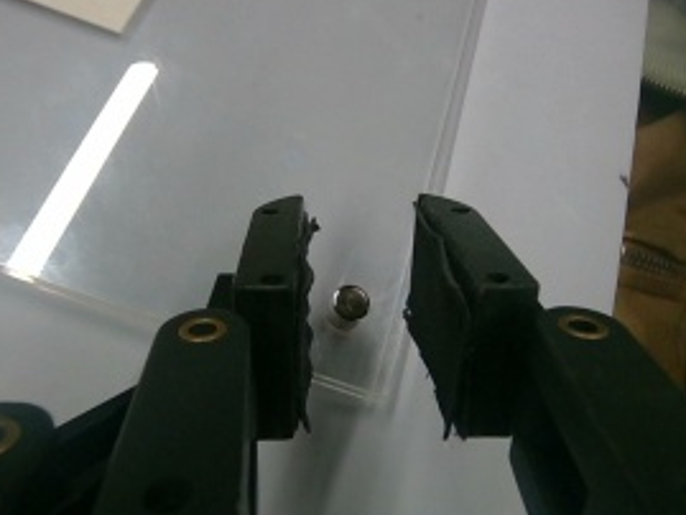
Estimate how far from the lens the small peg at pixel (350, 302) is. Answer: about 126 millimeters
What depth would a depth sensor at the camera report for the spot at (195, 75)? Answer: about 144 millimeters
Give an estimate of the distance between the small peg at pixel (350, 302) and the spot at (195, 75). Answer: about 73 millimeters
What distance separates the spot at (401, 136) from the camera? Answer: about 151 millimeters
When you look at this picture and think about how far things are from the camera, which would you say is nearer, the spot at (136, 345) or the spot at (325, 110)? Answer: the spot at (136, 345)
